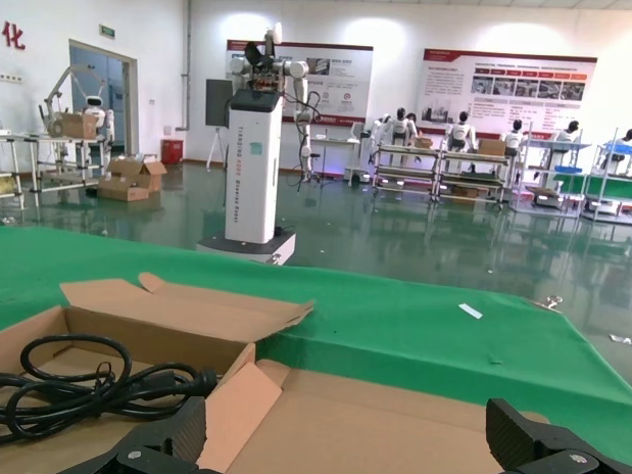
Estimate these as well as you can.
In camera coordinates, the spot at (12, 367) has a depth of 41.5 centimeters.
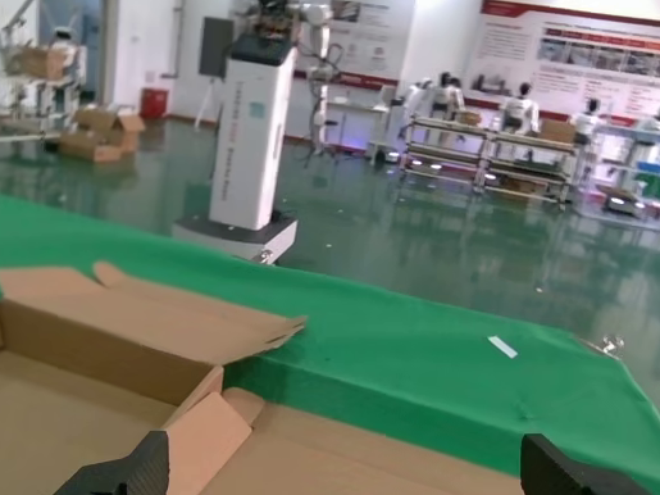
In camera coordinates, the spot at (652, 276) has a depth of 394.0 centimeters.
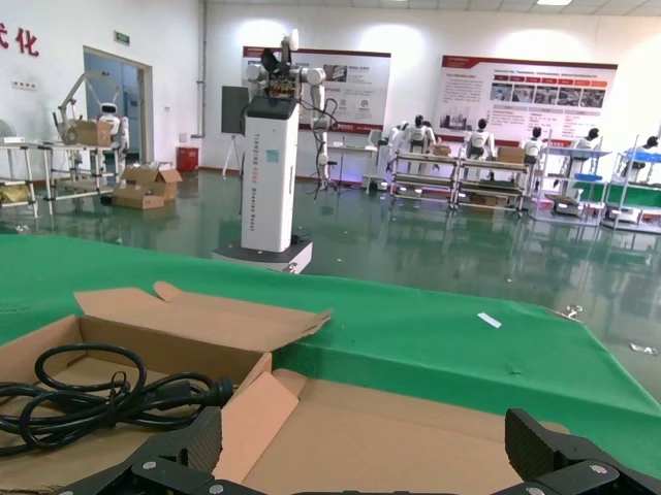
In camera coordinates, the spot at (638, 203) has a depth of 513.7 centimeters.
